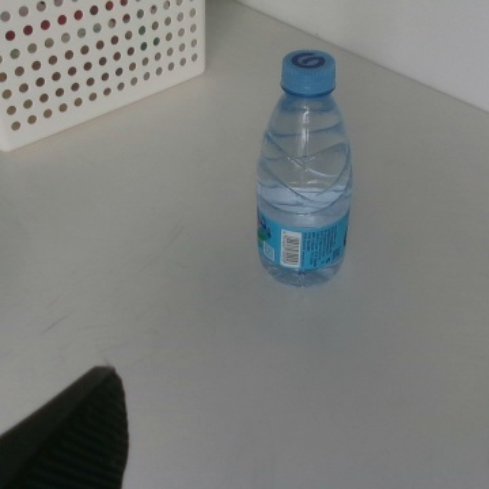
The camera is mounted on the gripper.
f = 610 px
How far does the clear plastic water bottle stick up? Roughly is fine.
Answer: It's 0.17 metres tall.
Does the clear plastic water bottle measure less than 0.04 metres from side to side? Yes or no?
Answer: no
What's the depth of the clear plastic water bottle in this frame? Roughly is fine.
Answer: It's about 0.39 metres away.
